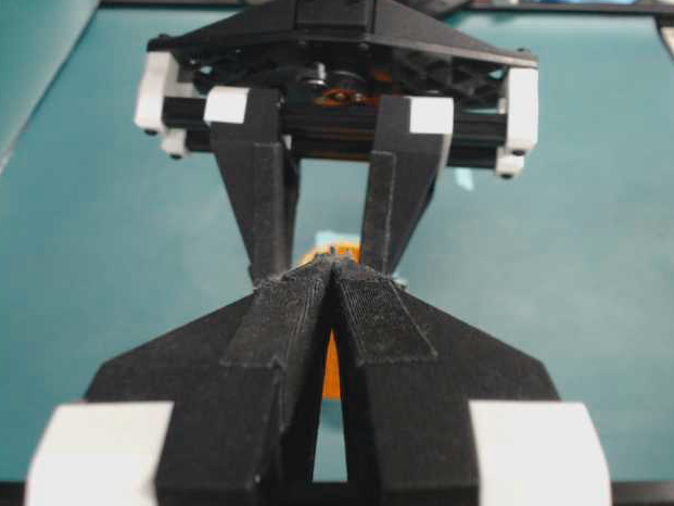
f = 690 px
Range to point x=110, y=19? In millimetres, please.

794 millimetres

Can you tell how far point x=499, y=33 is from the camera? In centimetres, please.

77.7 centimetres

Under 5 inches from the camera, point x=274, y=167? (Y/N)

N

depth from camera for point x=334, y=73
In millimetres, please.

227 millimetres

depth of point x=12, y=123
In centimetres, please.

62.0 centimetres

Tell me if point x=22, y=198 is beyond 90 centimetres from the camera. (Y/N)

N

